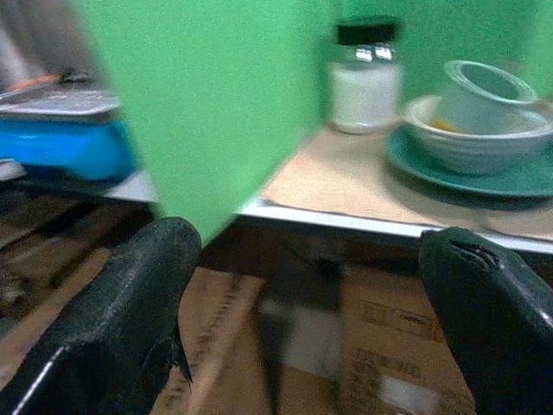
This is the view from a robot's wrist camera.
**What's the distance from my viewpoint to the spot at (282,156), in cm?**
The depth is 46.6 cm.

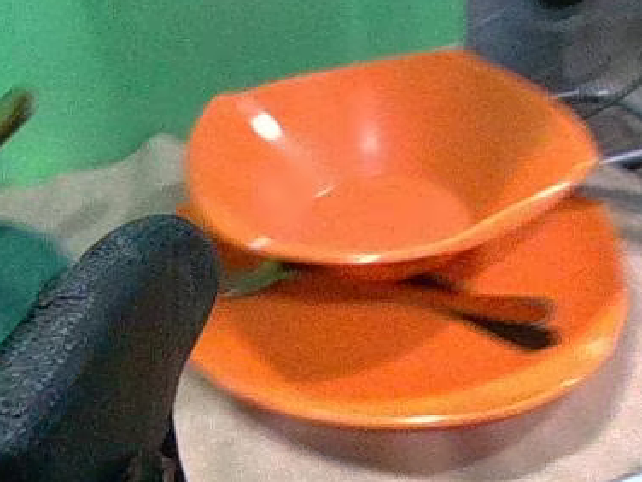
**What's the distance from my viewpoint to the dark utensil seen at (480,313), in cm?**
The depth is 28.1 cm.

